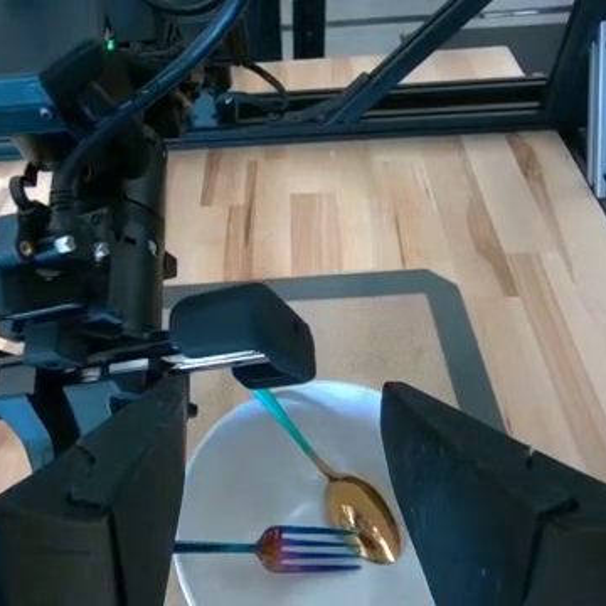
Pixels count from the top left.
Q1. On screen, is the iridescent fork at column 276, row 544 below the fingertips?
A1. yes

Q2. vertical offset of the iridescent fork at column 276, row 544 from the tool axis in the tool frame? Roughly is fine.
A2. down by 158 mm

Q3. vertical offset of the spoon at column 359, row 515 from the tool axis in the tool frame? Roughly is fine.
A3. down by 156 mm

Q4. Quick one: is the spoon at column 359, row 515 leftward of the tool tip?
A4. no

